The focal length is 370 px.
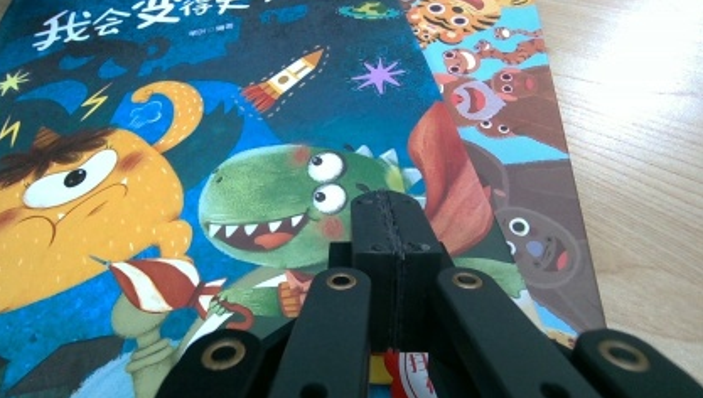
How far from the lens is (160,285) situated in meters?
0.113

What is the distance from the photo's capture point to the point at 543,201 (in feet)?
0.409

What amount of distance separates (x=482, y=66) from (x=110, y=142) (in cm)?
16.0

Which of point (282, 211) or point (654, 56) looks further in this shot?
point (654, 56)

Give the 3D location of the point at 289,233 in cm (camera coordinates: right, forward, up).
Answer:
(-2.0, 11.9, -1.1)

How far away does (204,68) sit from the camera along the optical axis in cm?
16.6

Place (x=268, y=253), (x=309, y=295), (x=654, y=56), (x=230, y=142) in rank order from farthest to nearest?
(x=654, y=56)
(x=230, y=142)
(x=268, y=253)
(x=309, y=295)

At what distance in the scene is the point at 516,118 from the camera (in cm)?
14.4

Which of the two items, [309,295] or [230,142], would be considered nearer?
[309,295]

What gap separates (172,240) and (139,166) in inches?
1.53

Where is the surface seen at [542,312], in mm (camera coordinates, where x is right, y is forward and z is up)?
(56, 106, -33)

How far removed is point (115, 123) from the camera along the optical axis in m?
0.153

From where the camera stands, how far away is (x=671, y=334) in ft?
0.388

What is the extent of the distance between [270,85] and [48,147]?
0.095 m

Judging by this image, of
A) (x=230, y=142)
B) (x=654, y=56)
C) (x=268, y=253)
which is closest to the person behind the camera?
(x=268, y=253)

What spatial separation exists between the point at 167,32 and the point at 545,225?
0.193 meters

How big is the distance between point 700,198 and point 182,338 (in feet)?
0.629

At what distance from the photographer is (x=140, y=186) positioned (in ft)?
0.441

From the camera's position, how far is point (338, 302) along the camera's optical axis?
0.063 metres

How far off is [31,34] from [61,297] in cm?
16.5

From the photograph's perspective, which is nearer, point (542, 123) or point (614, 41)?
point (542, 123)

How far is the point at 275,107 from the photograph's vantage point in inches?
5.86

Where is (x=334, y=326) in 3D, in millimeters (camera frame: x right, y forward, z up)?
(-3, 57, -20)
